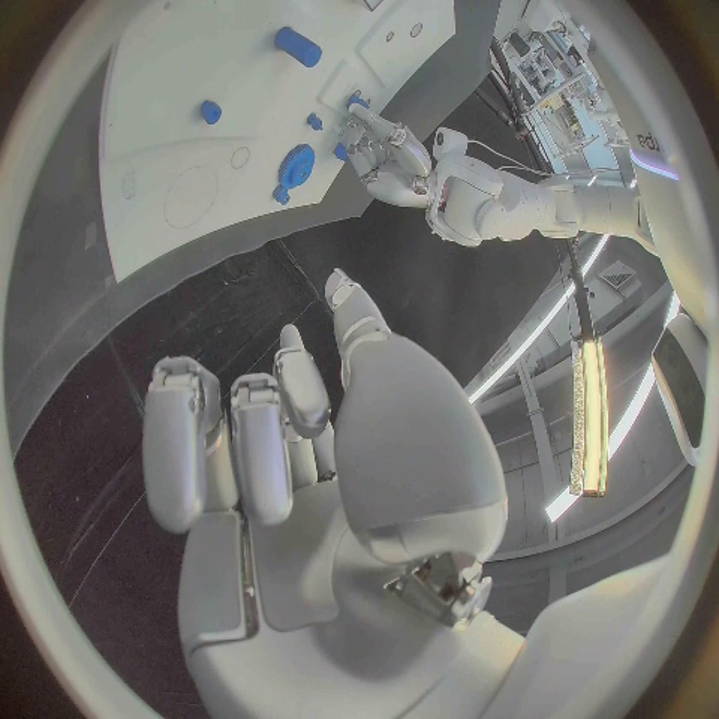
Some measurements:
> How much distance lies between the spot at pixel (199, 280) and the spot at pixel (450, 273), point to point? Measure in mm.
Roughly 1184 millimeters.
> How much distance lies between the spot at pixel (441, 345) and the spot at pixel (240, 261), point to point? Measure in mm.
Roughly 1134 millimeters.
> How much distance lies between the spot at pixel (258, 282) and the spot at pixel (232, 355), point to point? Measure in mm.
Roughly 290 millimeters.
